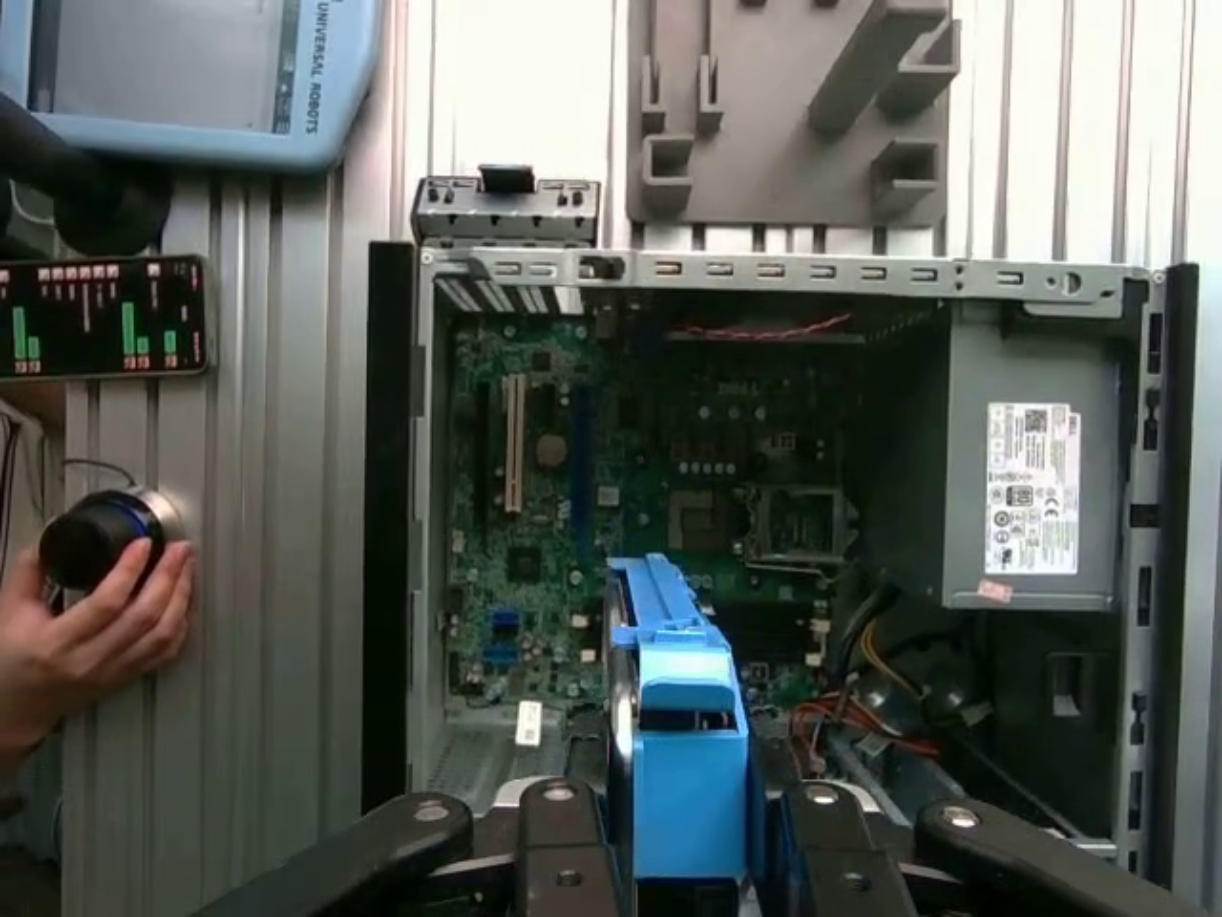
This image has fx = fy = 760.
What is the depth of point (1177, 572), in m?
0.328
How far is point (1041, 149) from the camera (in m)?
0.493
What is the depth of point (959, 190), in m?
0.494
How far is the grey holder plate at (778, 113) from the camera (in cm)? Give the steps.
Real size ≈ 20.7 cm
Edge pixels: (631, 113), (946, 113)
Size in pixels = 946 - 631 = 315 px
Distance = focal length * real size / size in pixels = 760 * 20.7 / 315 = 49.9 cm
